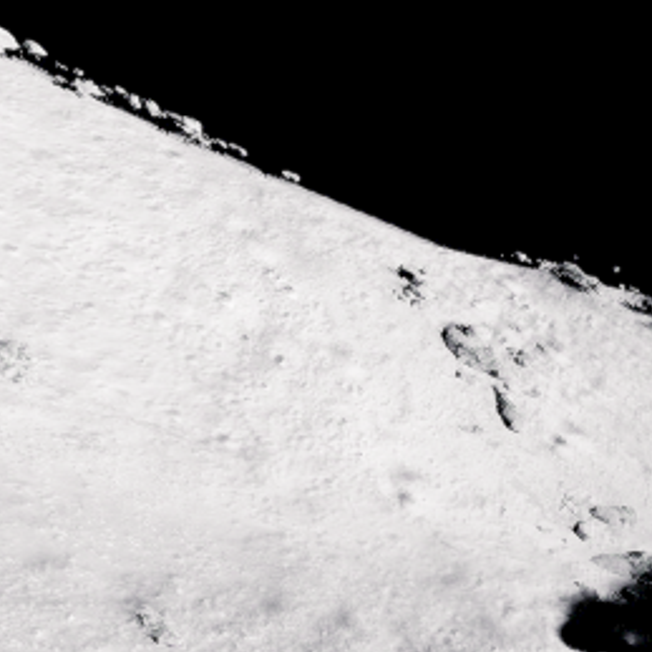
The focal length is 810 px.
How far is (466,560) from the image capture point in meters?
15.7

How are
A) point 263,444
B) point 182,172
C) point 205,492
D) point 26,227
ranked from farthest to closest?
point 182,172 > point 26,227 > point 263,444 > point 205,492

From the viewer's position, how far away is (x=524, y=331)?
31857mm

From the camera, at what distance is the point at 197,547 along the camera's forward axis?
39.5ft

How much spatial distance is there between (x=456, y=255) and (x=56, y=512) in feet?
90.8

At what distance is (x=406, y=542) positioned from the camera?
15.5 meters

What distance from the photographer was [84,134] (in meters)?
28.0

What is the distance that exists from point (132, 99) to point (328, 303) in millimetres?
12134

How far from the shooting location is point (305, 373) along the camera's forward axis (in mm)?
22114

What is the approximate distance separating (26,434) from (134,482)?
1.65m

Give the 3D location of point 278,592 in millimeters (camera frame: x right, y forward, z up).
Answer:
(-707, 11638, -3890)

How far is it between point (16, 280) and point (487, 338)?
1607 cm

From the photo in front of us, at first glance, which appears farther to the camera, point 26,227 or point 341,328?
point 341,328

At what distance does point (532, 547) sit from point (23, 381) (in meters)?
10.9

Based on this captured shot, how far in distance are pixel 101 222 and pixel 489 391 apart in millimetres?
12202

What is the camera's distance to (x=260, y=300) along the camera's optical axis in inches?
967

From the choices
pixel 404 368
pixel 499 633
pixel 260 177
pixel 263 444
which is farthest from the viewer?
pixel 260 177

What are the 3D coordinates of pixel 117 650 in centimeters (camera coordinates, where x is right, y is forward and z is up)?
(-222, 876, -350)

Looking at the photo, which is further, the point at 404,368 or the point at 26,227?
the point at 404,368

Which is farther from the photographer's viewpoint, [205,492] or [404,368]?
[404,368]

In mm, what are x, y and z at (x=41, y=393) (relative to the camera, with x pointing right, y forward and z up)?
(-4688, 15116, -1311)

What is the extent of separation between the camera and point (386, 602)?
12.7 meters

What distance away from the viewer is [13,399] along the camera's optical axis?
47.1 ft
